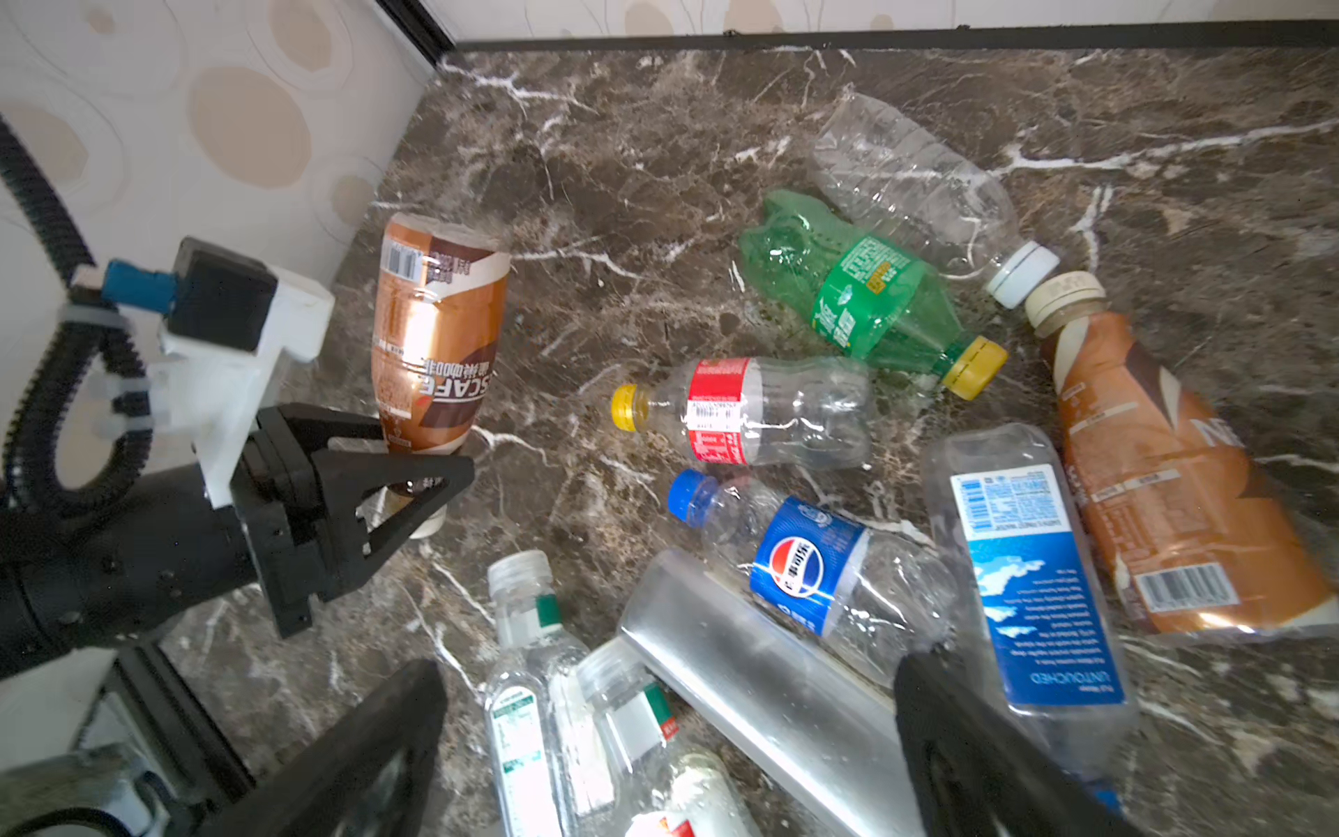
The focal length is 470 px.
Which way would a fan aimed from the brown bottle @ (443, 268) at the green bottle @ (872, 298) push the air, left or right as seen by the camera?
Right

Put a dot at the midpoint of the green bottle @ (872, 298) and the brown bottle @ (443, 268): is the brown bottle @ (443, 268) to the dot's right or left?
Left

